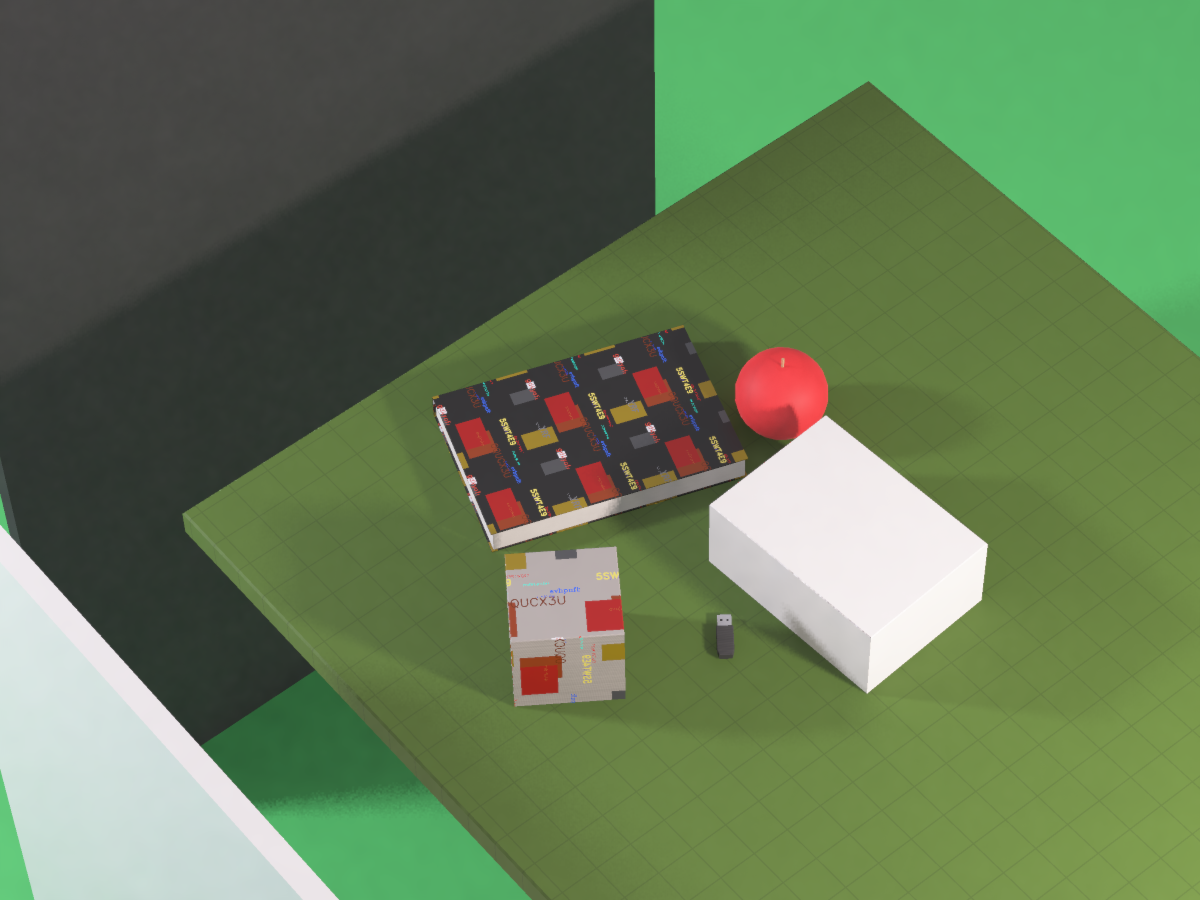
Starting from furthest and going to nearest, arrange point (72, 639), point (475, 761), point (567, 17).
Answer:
point (567, 17), point (475, 761), point (72, 639)

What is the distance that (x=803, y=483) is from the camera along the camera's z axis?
310.1cm

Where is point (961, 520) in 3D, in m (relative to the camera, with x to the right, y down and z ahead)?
(0.308, 0.060, 3.176)

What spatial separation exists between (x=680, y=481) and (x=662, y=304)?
0.704 ft

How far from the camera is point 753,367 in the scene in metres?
3.19

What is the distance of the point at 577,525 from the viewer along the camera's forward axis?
3.18 m

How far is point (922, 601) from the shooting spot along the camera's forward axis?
9.958 feet

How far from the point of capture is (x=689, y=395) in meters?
3.23

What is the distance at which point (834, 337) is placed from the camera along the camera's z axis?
3.30 meters

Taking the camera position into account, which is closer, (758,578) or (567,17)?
(758,578)

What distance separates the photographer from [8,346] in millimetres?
3437

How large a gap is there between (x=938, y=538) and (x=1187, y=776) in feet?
0.92

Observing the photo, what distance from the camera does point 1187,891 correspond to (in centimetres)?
294.9

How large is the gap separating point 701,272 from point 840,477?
0.33 metres

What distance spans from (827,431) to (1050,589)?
0.753ft

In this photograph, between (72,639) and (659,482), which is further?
(659,482)

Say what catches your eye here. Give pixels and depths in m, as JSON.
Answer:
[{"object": "plug", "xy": [725, 637], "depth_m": 3.096}]

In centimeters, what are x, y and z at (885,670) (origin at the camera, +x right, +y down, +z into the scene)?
(23.5, 18.1, 306.6)
